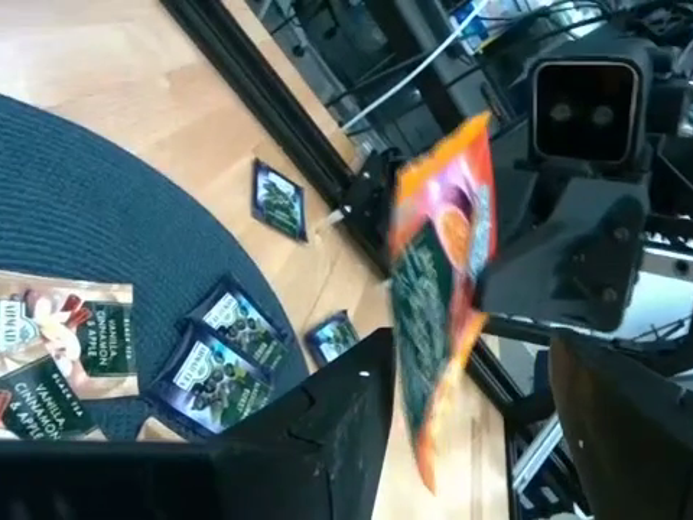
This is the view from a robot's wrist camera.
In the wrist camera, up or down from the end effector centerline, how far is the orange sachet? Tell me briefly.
Around 2.2 centimetres up, I think.
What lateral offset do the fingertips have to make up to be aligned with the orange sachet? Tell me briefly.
Something like 0.3 centimetres left.
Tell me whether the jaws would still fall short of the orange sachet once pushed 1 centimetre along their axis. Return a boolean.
true
